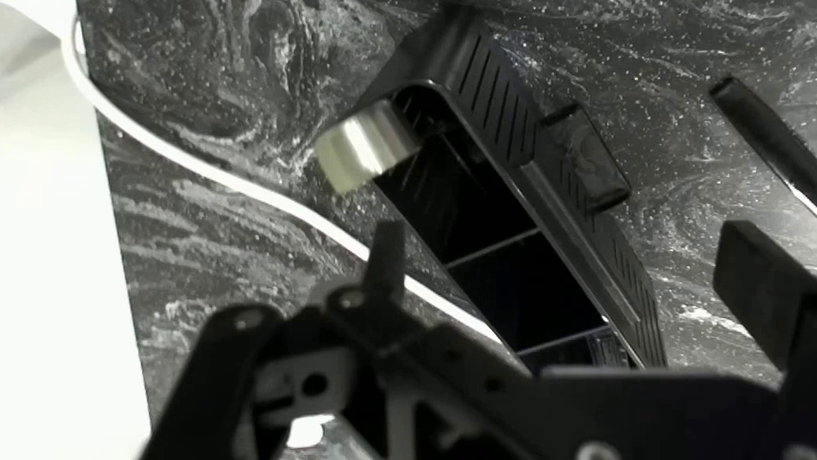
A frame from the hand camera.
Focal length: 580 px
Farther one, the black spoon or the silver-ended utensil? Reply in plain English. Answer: The black spoon is deeper.
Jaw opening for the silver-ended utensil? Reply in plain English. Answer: About 1.6 in.
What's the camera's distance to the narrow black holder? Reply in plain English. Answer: 14.7 in.
